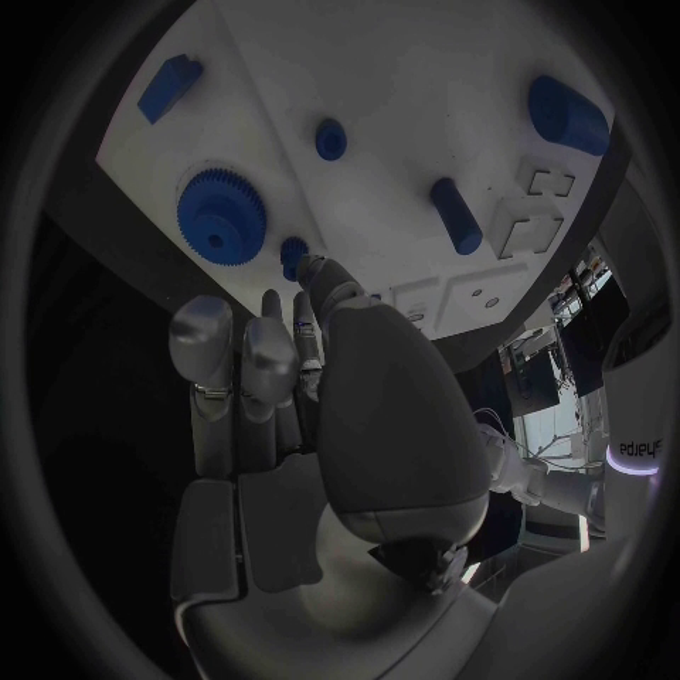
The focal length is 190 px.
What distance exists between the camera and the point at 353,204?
10.3 centimetres

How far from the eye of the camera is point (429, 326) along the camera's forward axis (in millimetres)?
267

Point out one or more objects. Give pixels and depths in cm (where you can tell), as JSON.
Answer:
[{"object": "small blue peg", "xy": [293, 254], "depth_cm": 12.9}, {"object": "board", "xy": [397, 72]}, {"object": "blue gear", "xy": [221, 211], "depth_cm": 8.8}]

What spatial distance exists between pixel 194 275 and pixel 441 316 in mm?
296

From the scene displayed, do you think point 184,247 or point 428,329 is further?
point 428,329

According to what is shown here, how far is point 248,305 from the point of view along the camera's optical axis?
19.5 centimetres

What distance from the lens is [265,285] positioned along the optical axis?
0.561ft

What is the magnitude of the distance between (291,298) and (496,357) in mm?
1692

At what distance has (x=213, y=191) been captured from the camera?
0.08 metres

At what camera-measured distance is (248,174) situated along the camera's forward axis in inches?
3.48

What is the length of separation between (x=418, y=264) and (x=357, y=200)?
0.09 meters

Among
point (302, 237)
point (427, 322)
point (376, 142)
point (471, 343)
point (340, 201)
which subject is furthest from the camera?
point (471, 343)

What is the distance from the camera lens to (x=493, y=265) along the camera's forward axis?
16.5 centimetres

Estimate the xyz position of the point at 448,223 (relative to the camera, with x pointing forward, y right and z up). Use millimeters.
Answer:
(84, 60, 49)

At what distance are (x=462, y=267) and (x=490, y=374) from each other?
148.8 centimetres

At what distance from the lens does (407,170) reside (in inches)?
3.31

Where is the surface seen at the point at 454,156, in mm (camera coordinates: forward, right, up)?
(74, 65, 80)

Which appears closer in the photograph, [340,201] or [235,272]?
[340,201]
